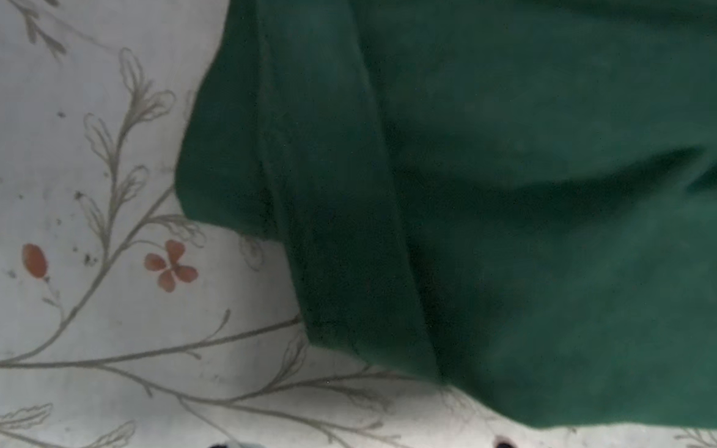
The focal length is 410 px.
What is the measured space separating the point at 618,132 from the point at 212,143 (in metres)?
0.092

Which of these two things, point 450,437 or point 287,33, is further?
point 450,437

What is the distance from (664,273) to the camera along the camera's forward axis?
0.097m

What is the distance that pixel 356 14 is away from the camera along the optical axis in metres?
0.091

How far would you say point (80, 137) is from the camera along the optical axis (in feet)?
0.322

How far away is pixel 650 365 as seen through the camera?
105mm

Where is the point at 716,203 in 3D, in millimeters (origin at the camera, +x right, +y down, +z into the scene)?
(80, -4, 92)

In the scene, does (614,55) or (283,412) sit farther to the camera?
(283,412)

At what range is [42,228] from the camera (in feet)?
0.329

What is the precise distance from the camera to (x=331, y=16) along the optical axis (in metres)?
0.090

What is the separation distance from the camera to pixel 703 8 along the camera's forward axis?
0.292 feet

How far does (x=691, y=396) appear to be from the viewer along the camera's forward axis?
0.351 ft

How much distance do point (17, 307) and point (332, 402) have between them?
0.083 metres

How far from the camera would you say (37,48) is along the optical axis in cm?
9.5

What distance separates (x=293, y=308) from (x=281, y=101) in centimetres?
4.8

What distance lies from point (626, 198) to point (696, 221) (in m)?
0.017

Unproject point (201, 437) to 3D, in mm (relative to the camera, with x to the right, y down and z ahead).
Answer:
(-42, 54, 110)

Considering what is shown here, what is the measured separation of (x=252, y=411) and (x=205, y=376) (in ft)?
0.050

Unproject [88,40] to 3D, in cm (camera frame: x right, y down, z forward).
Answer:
(-6.2, -3.9, 9.5)

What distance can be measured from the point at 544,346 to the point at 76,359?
120mm
